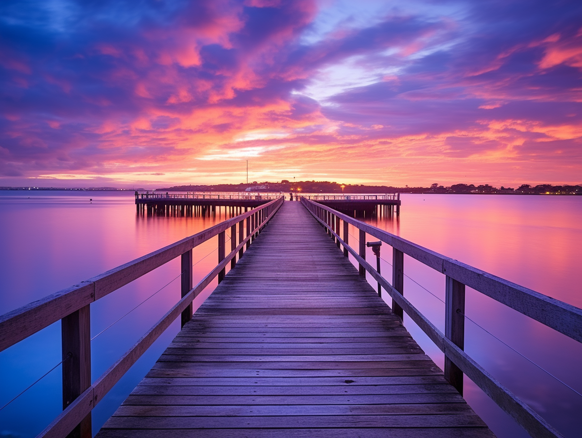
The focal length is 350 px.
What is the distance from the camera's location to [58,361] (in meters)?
9.35

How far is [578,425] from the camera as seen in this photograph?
6.58 m

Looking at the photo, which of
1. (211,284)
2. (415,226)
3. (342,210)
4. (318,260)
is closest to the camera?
(318,260)

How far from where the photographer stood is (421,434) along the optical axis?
2.05 meters

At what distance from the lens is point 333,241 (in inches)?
439

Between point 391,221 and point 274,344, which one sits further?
point 391,221

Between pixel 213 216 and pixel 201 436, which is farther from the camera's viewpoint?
pixel 213 216

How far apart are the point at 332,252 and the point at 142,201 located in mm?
51872

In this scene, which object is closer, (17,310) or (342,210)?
(17,310)

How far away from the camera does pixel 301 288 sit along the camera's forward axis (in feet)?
18.1

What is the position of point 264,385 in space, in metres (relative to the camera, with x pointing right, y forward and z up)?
(-0.19, 2.58, -1.22)

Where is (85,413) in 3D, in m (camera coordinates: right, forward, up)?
(-1.04, 1.79, -0.99)

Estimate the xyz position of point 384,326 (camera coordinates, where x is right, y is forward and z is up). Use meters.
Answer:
(1.00, 3.78, -1.15)

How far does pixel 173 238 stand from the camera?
28.8m

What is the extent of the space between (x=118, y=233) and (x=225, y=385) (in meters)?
32.5

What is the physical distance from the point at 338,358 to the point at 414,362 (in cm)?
62

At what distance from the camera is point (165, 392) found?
2486 millimetres

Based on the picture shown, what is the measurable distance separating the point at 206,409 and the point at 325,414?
30.2 inches

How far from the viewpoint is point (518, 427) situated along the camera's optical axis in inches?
270

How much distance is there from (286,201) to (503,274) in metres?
33.4

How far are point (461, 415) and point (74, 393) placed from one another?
2238mm

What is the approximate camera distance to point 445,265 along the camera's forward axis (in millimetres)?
2545

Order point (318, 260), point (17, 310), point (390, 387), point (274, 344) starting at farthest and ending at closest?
point (318, 260)
point (274, 344)
point (390, 387)
point (17, 310)
